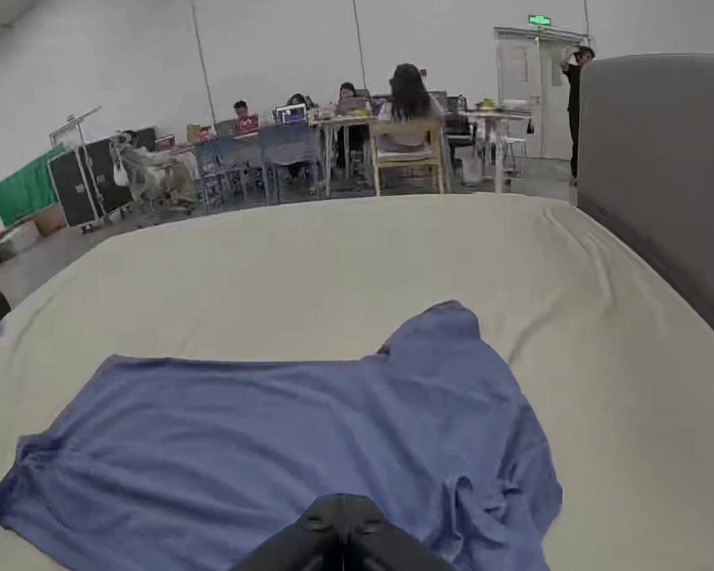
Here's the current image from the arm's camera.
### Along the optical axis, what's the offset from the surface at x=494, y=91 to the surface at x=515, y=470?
Around -15.9 feet.

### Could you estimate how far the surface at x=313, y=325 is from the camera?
Around 2.0 feet.

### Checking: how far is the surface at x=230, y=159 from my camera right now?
Around 11.6 feet.

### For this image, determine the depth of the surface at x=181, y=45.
Around 16.8 feet.

